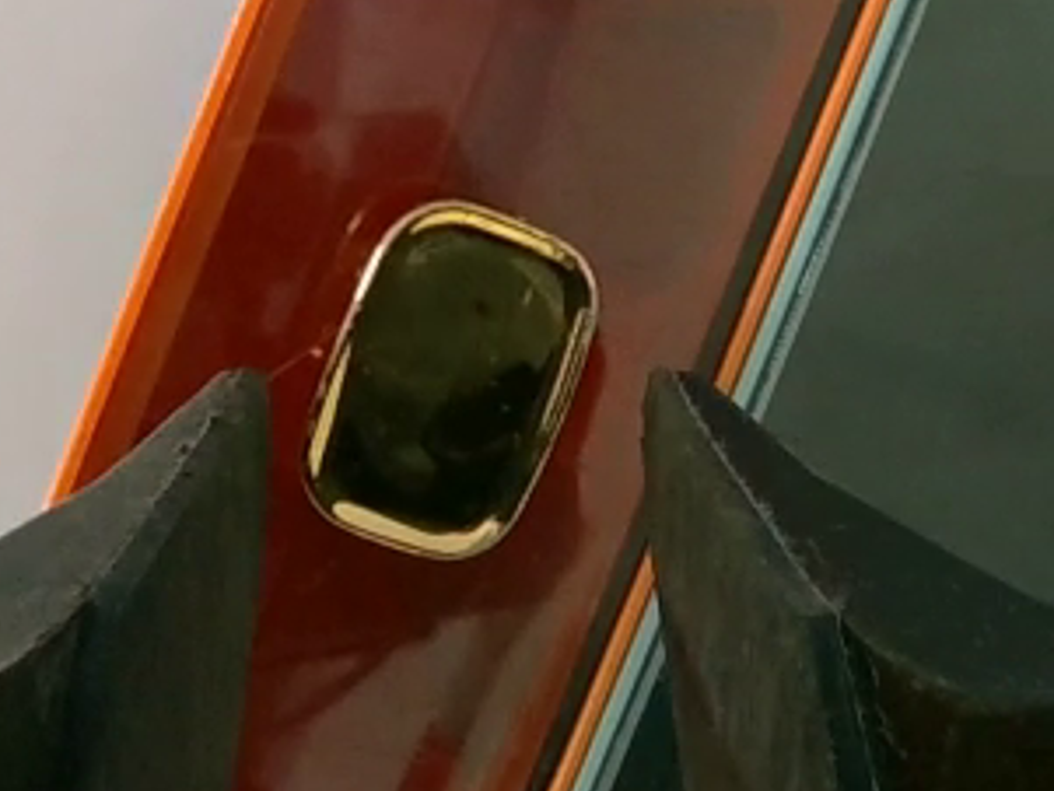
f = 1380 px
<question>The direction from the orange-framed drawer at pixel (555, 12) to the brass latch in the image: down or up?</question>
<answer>down</answer>
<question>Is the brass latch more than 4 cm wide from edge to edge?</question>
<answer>no</answer>
